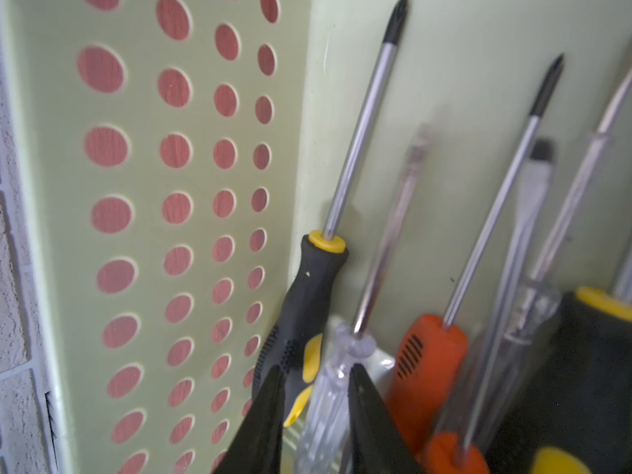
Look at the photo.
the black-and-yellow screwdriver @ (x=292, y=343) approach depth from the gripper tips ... 1 centimetre
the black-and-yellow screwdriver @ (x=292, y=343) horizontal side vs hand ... left
